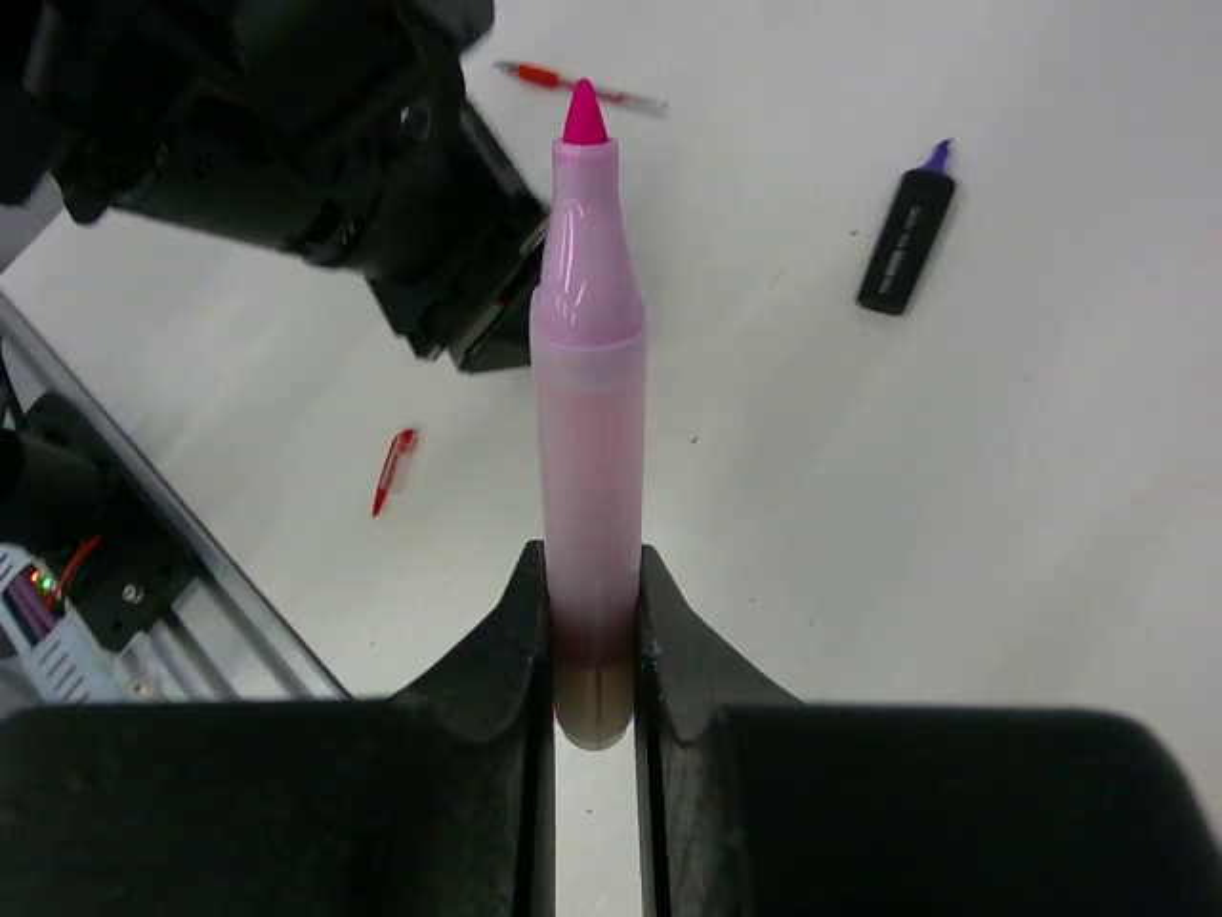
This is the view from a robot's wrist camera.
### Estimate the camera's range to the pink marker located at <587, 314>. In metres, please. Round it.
Looks like 0.08 metres.

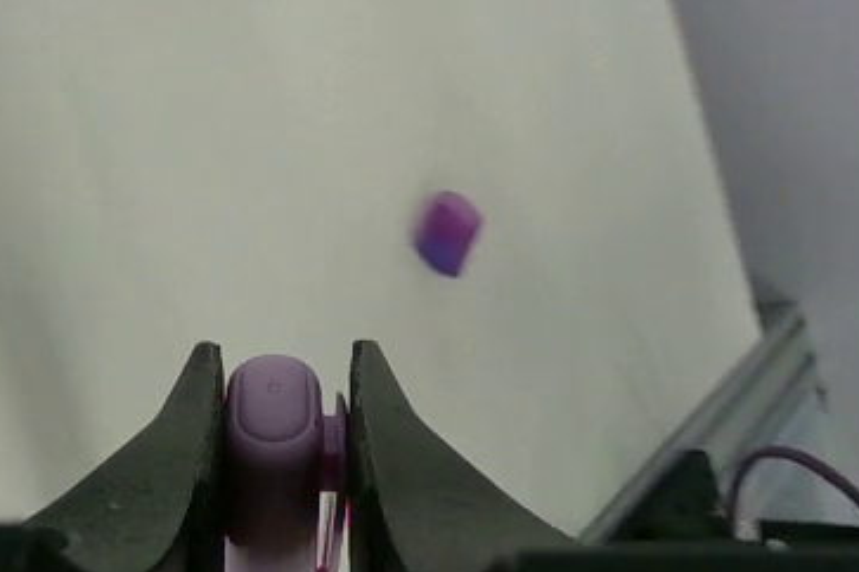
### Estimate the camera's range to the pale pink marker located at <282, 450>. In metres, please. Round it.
Looks like 0.12 metres.

